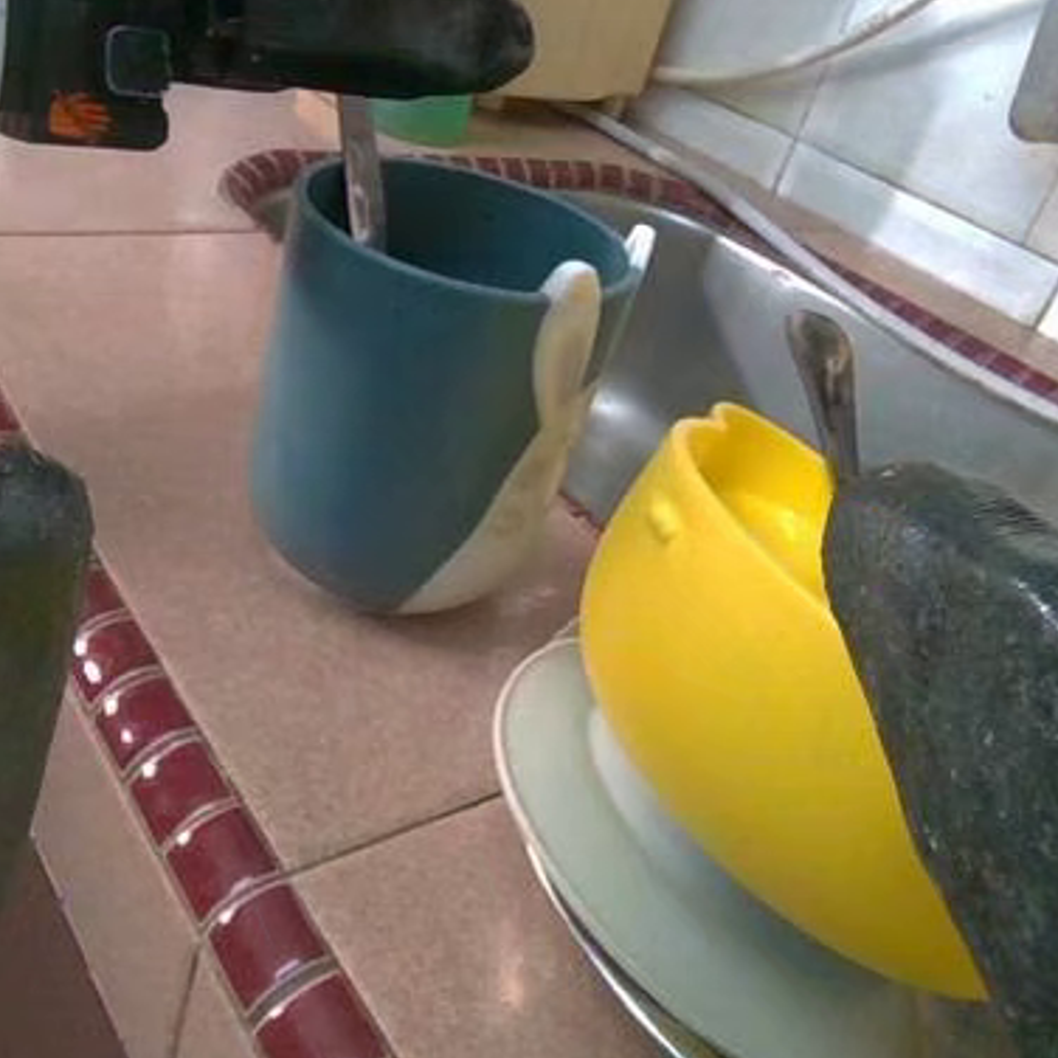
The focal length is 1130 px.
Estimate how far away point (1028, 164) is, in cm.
62.9
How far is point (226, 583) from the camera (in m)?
0.286
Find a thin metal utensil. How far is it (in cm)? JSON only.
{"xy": [817, 339], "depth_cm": 28.6}
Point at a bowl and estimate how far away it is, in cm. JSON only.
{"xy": [721, 676], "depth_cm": 16.6}
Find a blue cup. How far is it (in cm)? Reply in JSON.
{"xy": [434, 364], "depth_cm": 23.9}
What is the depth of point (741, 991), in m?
0.174
